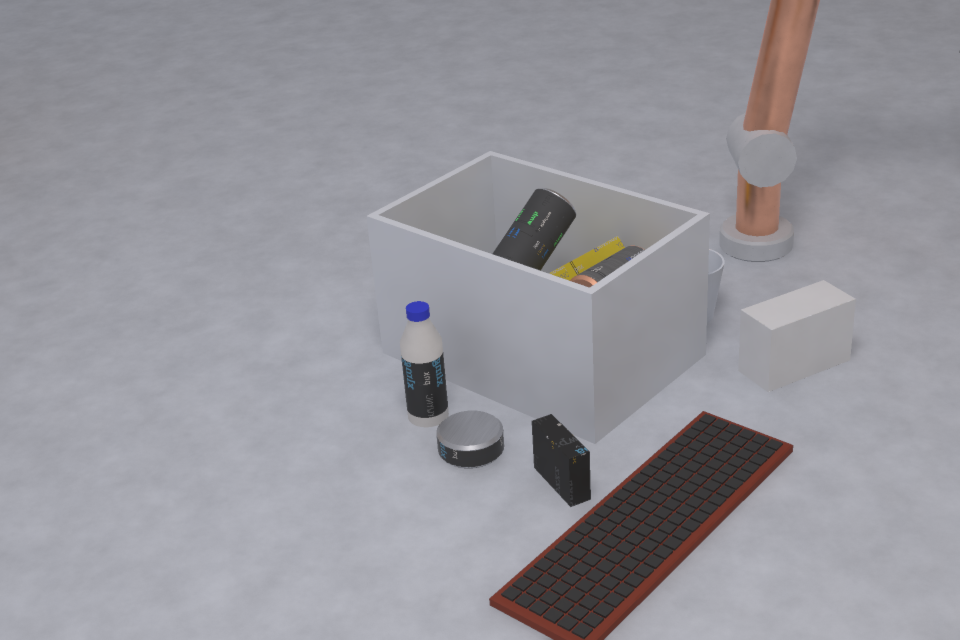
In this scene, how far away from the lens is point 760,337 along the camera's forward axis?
1728 mm

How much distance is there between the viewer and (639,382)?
1717 millimetres

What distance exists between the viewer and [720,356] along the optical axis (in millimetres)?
1834

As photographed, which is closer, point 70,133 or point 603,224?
point 603,224

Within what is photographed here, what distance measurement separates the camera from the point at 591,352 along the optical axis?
63.29 inches

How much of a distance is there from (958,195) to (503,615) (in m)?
1.234

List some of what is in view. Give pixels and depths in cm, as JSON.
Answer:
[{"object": "can", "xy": [537, 229], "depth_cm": 173.0}, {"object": "keyboard", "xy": [640, 531], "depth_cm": 149.9}]

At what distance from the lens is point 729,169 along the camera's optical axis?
2362mm

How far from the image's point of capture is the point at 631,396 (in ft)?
5.617

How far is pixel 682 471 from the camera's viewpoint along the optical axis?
1.589m

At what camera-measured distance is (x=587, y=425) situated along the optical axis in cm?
167.0

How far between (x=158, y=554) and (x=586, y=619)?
51.7 centimetres

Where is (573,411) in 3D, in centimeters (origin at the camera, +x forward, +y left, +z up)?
(167.7, -11.9, -11.7)

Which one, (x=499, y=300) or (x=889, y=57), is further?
(x=889, y=57)

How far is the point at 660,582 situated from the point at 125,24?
2.428 meters

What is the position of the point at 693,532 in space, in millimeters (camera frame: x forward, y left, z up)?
(1496, -243, -242)

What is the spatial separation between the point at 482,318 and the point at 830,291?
475 mm

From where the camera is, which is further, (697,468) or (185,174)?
(185,174)
